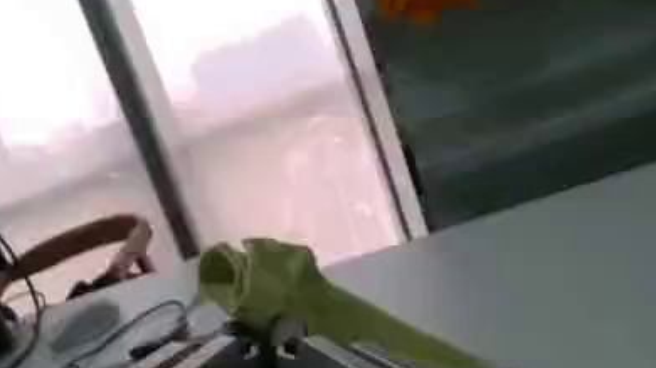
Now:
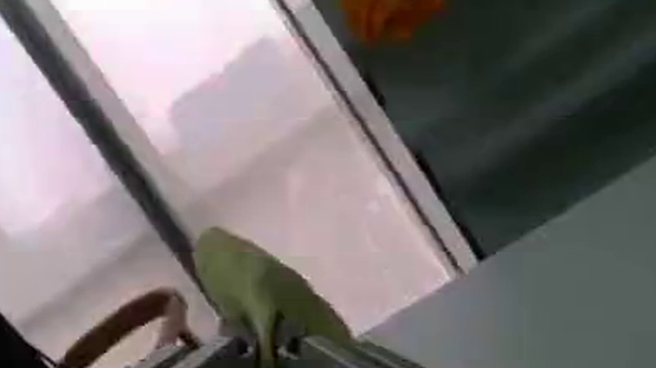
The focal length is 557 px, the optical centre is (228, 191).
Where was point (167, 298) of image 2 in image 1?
[135, 224]
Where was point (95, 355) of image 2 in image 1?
[54, 259]
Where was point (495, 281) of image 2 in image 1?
[428, 250]
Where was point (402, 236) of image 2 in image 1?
[375, 223]
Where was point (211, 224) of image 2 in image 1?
[195, 165]
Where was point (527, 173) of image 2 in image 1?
[508, 190]
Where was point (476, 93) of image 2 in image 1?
[482, 100]
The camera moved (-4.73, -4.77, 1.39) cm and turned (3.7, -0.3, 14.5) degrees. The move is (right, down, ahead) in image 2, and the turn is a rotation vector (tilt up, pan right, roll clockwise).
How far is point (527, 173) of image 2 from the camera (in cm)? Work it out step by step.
In image 1: (508, 190)
Lens distortion: small
With the camera's turn undone = (508, 190) rotated by (-3.7, 0.3, -14.5) degrees = (506, 155)
Shift in x = 506 - 527 = -21 px
Pixels from centre = 506 - 228 = 278 px
Depth = (focal length × move right - pixels from centre × move ahead) / shift = (557 × (-4.73) - 278 × 1.39) / (-21) = (-2634.61 - 386.42) / (-21) = -3021.03 / (-21) = 143.9 cm
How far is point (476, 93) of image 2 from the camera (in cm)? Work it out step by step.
In image 1: (482, 100)
Lens distortion: small
With the camera's turn undone = (482, 100) rotated by (-3.7, 0.3, -14.5) degrees = (456, 76)
Shift in x = 456 - 476 = -20 px
Pixels from centre = 456 - 228 = 228 px
Depth = (focal length × move right - pixels from centre × move ahead) / shift = (557 × (-4.73) - 228 × 1.39) / (-20) = (-2634.61 - 316.92) / (-20) = -2951.53 / (-20) = 147.6 cm
